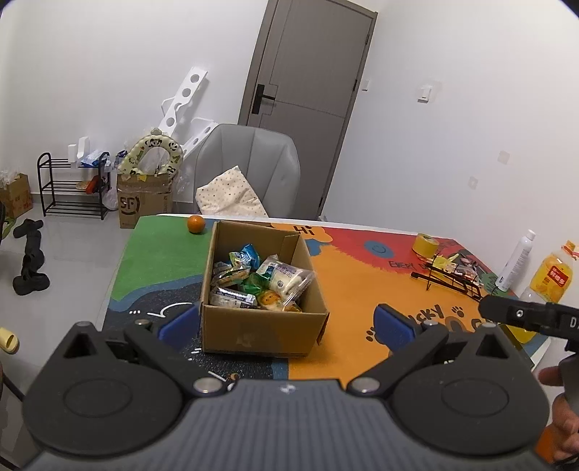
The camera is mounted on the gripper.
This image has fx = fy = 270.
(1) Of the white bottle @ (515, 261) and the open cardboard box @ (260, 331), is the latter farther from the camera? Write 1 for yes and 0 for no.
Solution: 0
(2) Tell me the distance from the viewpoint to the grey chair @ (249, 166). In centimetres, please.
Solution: 122.7
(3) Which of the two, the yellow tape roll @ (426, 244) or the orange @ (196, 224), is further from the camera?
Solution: yellow tape roll
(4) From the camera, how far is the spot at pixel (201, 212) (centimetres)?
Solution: 110.3
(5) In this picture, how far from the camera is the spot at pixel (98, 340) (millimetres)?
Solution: 71
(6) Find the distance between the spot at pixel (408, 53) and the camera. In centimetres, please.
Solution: 131.8
